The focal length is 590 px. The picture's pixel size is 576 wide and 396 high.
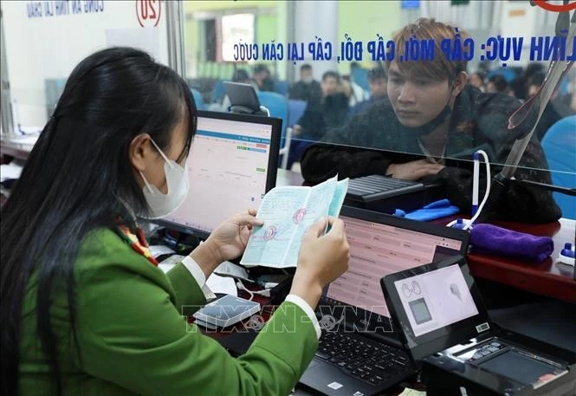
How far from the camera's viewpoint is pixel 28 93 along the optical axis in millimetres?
3051

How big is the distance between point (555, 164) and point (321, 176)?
1.99ft

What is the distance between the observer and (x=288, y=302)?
2.93 ft

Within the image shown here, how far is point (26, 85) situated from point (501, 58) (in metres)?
2.51

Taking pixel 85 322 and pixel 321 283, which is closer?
pixel 85 322

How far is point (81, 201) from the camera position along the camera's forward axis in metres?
0.78

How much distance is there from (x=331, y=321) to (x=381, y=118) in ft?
2.32

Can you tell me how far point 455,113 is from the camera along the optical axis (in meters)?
1.48

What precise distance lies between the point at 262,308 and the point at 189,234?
15.8 inches

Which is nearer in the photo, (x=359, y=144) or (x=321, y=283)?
(x=321, y=283)

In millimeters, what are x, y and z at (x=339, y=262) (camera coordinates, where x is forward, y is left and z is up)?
(958, -84, -106)

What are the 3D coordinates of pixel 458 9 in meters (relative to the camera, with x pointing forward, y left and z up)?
(2.10, -0.61, 0.67)

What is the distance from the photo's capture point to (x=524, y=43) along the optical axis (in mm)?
1344

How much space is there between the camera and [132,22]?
2.28 metres

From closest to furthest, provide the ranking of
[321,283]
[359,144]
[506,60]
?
[321,283] → [506,60] → [359,144]

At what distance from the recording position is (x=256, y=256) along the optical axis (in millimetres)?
1115

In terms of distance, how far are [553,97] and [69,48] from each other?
7.17 feet

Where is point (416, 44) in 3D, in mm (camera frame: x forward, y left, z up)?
(1533, -335, 401)

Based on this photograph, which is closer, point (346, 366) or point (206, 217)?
point (346, 366)

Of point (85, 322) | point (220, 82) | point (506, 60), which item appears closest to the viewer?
point (85, 322)

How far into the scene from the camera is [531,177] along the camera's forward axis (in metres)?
1.30

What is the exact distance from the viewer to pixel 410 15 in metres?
2.00

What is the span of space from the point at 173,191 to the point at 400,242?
445 millimetres
